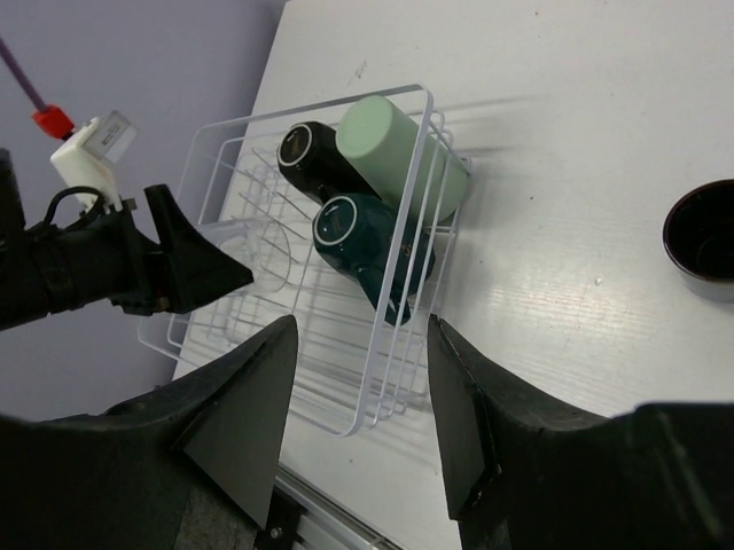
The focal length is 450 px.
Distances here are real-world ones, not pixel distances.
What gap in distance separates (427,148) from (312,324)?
27.3 cm

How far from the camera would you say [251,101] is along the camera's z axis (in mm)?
820

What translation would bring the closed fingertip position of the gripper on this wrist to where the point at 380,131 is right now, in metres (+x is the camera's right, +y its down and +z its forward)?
(0.009, -0.136, 0.224)

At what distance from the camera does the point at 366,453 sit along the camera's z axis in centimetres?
47.4

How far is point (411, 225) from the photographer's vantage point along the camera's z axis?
410 mm

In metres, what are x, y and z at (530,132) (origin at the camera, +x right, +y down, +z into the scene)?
(0.152, -0.138, 0.441)

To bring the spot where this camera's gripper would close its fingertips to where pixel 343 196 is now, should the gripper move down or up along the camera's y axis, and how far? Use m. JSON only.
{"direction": "up", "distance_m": 0.086}

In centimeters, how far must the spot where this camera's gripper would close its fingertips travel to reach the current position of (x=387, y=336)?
34.7

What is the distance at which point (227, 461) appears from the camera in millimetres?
83

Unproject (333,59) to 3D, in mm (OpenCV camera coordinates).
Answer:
(-65, -320, 670)

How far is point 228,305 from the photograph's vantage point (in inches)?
27.21

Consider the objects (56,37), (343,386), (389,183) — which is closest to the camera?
(389,183)

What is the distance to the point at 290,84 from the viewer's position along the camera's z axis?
0.727m

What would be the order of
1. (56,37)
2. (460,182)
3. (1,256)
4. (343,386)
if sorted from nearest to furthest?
(1,256) → (460,182) → (343,386) → (56,37)

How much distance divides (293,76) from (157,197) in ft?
1.565

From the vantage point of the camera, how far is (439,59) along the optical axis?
0.538 m

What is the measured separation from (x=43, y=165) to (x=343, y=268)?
48.0 centimetres

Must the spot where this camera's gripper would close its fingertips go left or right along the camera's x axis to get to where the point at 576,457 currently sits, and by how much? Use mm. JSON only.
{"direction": "right", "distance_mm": 25}

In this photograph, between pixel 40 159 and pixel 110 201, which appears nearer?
pixel 110 201

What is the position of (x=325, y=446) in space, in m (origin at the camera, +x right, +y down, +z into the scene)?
(-0.058, 0.198, 0.510)

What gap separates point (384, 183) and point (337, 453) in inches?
11.77

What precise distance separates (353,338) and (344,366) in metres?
0.033

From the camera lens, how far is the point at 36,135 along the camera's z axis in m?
0.586

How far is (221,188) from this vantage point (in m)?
0.791

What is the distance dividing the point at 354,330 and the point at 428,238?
0.155 meters

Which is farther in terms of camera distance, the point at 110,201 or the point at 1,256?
the point at 110,201

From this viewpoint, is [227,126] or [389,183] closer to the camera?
[389,183]
